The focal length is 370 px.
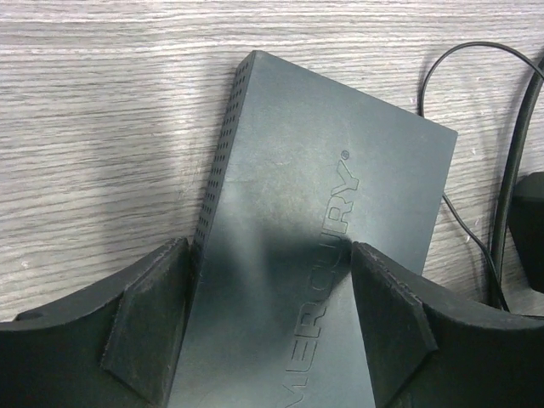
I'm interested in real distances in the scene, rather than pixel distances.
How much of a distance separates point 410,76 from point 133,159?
0.448 ft

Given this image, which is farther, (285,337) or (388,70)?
(388,70)

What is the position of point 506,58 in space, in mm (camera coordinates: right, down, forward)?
(130, -81, 201)

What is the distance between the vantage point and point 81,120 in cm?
13.5

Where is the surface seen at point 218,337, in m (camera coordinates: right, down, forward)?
(-0.019, 0.049, 0.134)

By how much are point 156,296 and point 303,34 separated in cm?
12.3

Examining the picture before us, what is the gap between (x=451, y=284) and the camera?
204mm

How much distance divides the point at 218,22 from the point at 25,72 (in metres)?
0.073

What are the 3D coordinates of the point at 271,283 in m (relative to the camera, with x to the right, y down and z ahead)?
(0.000, 0.030, 0.139)

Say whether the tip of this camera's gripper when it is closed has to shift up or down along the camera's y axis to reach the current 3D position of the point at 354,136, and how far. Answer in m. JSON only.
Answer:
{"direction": "up", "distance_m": 0.045}

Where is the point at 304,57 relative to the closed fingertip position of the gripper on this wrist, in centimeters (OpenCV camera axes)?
(1.5, -8.3, 1.2)

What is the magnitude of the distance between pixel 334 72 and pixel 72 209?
12.3 cm

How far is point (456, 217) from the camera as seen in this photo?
198 millimetres

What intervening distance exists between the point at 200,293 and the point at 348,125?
8.4cm

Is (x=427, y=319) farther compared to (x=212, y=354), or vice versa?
(x=212, y=354)

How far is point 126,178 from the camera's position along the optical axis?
0.142 m

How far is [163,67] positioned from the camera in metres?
0.142

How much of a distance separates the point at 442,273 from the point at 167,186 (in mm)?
153

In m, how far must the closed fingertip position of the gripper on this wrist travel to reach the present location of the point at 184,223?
0.037

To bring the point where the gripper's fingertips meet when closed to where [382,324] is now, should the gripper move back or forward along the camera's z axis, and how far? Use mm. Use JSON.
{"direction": "back", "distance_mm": 42}

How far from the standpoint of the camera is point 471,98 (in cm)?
19.6

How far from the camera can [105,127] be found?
0.138m

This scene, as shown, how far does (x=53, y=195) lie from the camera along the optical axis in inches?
5.28

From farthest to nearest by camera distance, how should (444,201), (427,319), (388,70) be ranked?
1. (444,201)
2. (388,70)
3. (427,319)

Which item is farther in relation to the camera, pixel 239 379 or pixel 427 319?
pixel 239 379

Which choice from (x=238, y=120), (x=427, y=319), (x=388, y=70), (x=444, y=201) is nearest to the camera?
(x=427, y=319)

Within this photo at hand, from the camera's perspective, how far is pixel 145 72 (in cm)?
14.0
